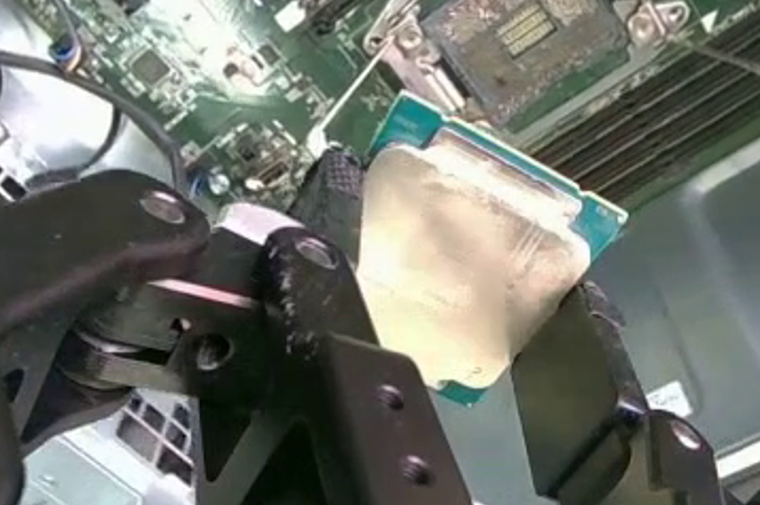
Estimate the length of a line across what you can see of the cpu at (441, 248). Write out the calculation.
Real size ≈ 4.1 cm
Endpoints: (359, 199), (551, 313)
Apparent size = √((551 − 359)² + (313 − 199)²) = 223 px
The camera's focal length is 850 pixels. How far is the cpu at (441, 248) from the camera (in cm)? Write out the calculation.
Distance = focal length × real size / apparent size = 850 × 4.1 / 223 = 15.6 cm
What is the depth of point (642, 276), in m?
0.321
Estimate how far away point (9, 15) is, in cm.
31.8
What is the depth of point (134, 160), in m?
0.356
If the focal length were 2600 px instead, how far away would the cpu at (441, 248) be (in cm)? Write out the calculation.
Distance = focal length × real size / apparent size = 2600 × 4.1 / 223 = 47.8 cm
